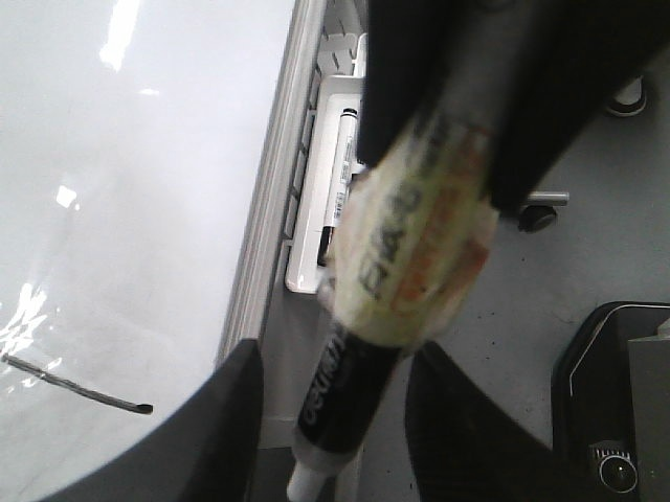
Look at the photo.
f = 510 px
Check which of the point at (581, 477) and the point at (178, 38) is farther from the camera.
point at (178, 38)

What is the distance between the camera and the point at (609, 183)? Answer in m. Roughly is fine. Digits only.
1.06

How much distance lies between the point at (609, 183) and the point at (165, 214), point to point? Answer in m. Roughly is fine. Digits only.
1.05

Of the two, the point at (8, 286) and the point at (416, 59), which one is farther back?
point at (8, 286)

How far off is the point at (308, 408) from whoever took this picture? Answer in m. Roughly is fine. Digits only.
0.11

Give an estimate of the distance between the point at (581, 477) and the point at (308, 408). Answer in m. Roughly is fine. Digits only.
0.05

